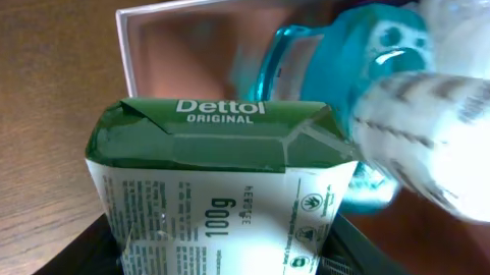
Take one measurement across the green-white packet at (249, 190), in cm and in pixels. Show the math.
Physical size ≈ 4.8 cm
Opposite edges: (98, 190), (344, 190)
Apparent size = 344 − 98 = 246 px
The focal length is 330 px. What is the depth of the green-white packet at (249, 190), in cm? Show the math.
Depth = focal length × physical size / apparent size = 330 × 4.8 / 246 = 6.4 cm
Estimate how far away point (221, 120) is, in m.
0.067
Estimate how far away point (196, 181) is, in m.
0.062
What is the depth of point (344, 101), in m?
0.109
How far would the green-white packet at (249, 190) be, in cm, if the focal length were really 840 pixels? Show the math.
Depth = focal length × physical size / apparent size = 840 × 4.8 / 246 = 16.4 cm
